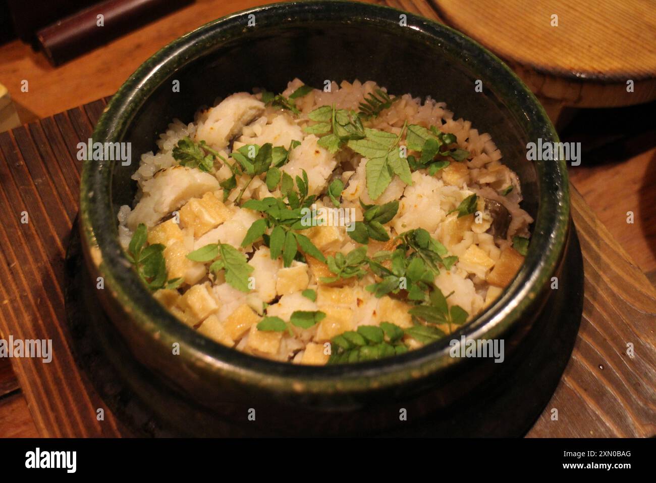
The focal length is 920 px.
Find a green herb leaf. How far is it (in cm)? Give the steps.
Position in the image: (380, 159)
Endpoints: (374, 129), (384, 190)
Apparent size = sqrt((384 - 374)^2 + (190 - 129)^2) = 62 px
Physical size: about 2.6 cm
Distance = focal length * physical size / apparent size = 920 * 2.6 / 62 = 38.6 cm
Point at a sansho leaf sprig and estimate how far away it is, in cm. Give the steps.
Position in the image: (150, 261)
Endpoints: (134, 230), (165, 288)
Apparent size = sqrt((165 - 134)^2 + (288 - 230)^2) = 66 px
Physical size: about 2.6 cm
Distance = focal length * physical size / apparent size = 920 * 2.6 / 66 = 36.2 cm
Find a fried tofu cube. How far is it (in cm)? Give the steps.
Position in the image: (203, 213)
Endpoints: (180, 221), (225, 206)
Apparent size = sqrt((225 - 180)^2 + (221 - 206)^2) = 47 px
Physical size: about 2.0 cm
Distance = focal length * physical size / apparent size = 920 * 2.0 / 47 = 39.1 cm
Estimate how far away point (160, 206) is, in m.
0.38
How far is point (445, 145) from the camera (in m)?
0.41
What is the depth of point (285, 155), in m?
0.40
